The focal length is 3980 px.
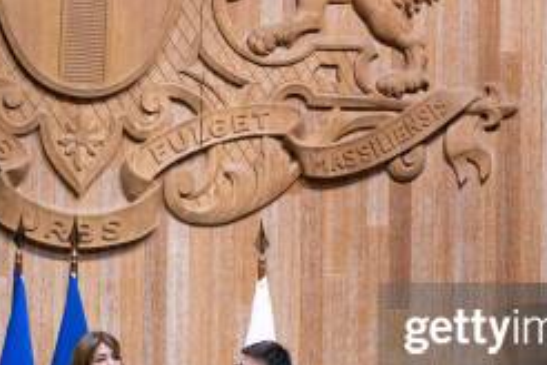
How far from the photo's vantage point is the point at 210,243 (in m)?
15.5

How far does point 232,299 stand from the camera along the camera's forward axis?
15521 millimetres

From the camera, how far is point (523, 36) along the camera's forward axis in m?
16.2

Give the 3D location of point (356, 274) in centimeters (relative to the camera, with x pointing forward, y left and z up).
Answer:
(1574, -33, -37)

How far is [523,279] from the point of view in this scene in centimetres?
1607

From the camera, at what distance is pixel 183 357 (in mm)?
15434

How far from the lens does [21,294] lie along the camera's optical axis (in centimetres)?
1471

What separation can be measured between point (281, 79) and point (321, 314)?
95cm

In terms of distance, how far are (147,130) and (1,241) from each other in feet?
2.42

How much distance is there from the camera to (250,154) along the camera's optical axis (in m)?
15.6

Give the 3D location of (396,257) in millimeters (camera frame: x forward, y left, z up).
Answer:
(15822, -491, -296)

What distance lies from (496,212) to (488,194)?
0.08 m

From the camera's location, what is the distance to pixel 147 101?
15.5 meters

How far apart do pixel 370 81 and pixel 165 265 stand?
1156mm

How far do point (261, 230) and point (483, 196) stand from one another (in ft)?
3.49

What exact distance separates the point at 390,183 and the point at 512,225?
1.79ft

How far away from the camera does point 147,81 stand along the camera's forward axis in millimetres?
15531

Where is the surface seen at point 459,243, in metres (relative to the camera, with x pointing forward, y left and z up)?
(15.94, -0.74, -0.25)
